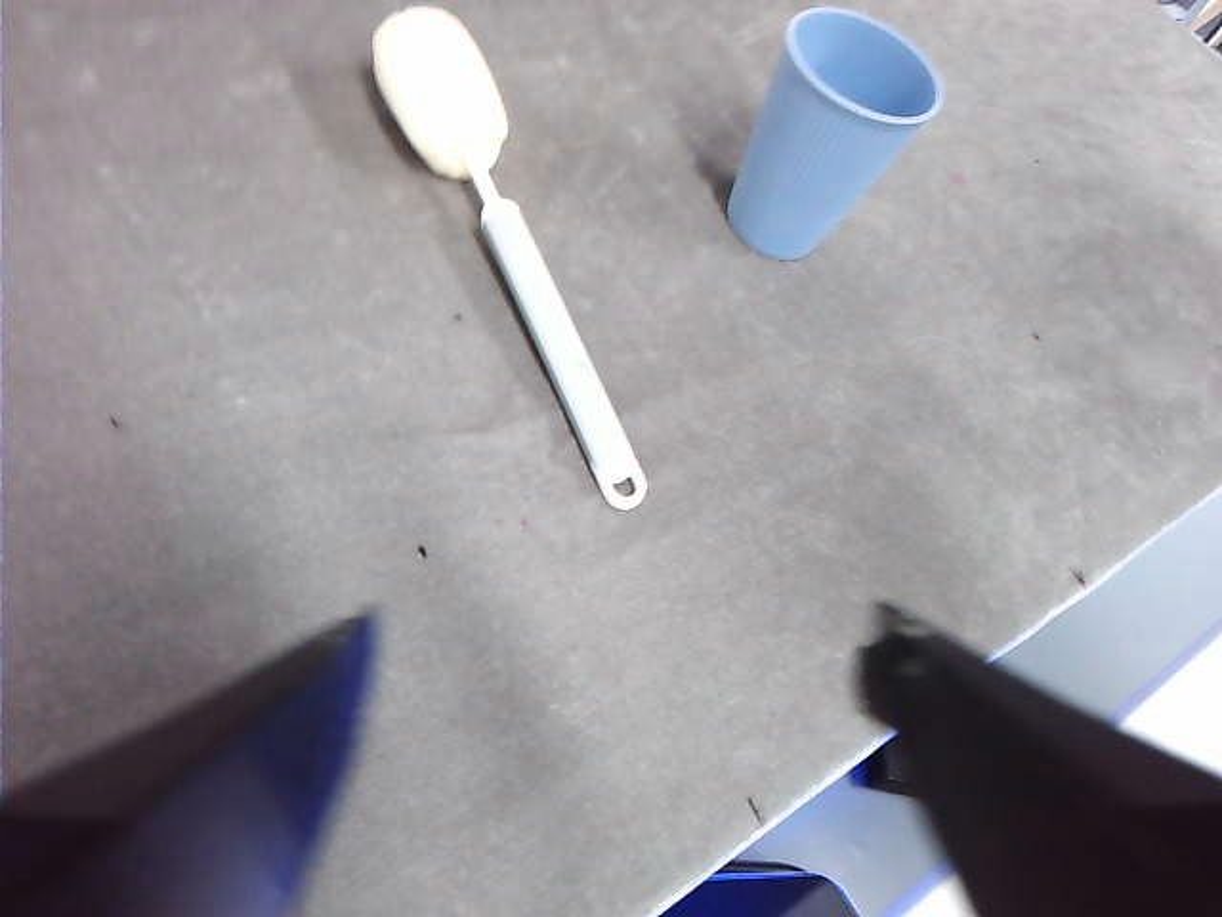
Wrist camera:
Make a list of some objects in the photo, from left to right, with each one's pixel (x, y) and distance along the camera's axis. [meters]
white brush: [432, 75], 0.413 m
blue cup: [846, 94], 0.462 m

